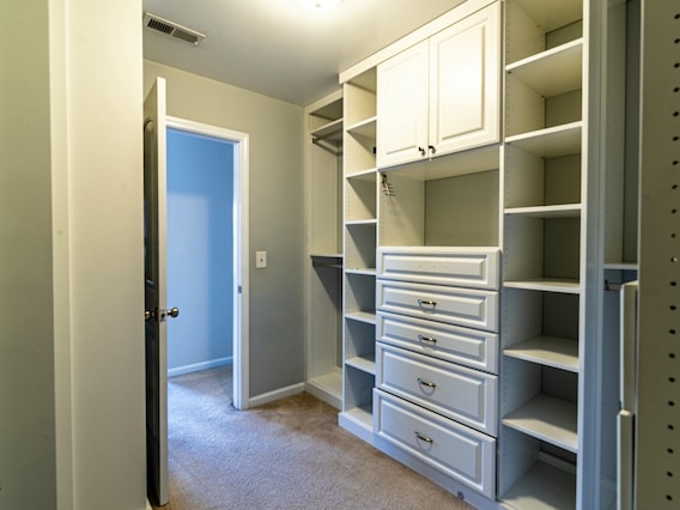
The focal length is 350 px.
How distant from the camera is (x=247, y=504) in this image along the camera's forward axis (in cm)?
174

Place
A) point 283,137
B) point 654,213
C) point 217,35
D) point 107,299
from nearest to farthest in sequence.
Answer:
point 654,213 → point 107,299 → point 217,35 → point 283,137

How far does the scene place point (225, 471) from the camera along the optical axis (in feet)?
6.61

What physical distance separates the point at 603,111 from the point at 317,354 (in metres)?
2.58

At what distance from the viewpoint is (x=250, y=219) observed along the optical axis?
276 centimetres

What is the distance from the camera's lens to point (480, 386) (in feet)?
5.47

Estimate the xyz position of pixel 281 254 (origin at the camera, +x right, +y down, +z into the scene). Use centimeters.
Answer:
(-49, -1, 295)

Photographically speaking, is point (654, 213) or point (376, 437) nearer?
point (654, 213)

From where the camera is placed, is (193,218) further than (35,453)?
Yes

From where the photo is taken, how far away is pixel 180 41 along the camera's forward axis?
2048 mm

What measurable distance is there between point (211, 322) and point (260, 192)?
71.0 inches

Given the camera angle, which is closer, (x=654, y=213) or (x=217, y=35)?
(x=654, y=213)

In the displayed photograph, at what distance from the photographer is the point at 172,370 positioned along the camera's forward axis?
140 inches

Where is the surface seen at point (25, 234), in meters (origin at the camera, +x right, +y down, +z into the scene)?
(-1.01, -0.07, 1.14)

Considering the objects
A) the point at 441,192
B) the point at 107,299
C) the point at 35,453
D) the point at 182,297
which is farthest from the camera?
the point at 182,297

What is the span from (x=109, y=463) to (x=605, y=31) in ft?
8.58

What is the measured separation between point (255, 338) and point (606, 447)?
2.25 m

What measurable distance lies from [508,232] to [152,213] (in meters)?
1.78

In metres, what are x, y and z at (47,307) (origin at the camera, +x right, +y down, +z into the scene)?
(-0.97, 0.17, 1.18)

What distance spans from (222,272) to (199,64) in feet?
7.25

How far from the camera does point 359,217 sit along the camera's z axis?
250cm

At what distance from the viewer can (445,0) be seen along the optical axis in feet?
5.52

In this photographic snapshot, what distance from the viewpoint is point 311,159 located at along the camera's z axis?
3011 millimetres
